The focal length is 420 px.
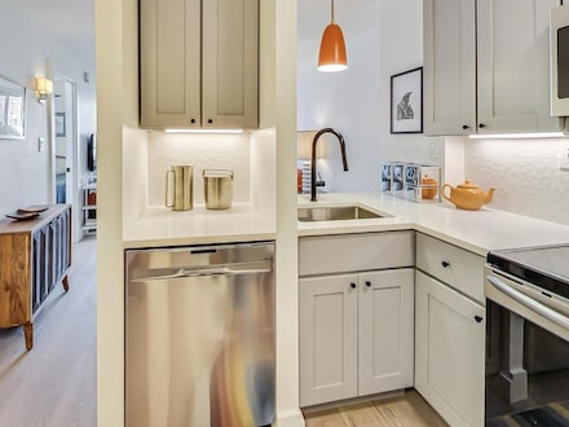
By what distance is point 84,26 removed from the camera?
3924 millimetres

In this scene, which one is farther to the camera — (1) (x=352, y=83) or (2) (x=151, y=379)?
(1) (x=352, y=83)

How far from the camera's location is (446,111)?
2227 millimetres

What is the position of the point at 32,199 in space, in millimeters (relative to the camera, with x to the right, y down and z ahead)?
(-2256, -120, 3637)

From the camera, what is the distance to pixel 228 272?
1639mm

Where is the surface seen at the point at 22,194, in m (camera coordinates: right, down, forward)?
(-2.19, -0.16, 3.38)

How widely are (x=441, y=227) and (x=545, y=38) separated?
808 mm

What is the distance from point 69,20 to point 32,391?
3.19 metres

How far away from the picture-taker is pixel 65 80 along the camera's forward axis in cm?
495

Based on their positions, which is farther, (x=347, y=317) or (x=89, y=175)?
(x=89, y=175)

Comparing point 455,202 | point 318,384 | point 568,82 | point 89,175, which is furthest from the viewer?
point 89,175

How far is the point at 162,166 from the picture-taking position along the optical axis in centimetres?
222

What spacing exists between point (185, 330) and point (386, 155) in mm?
2228

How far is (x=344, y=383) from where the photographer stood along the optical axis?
190cm

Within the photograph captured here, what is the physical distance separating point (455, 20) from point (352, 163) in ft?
8.14

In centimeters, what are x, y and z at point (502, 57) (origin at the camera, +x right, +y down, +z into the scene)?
(92, -66, 187)

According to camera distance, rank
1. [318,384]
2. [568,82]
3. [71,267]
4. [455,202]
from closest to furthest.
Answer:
[568,82], [318,384], [455,202], [71,267]

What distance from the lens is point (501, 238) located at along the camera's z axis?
5.45 ft

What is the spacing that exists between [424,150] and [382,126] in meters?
0.63

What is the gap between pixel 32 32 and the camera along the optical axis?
3623 mm

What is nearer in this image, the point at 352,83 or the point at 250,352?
the point at 250,352

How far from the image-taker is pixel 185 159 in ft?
7.35

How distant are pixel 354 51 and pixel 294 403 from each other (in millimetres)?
3752
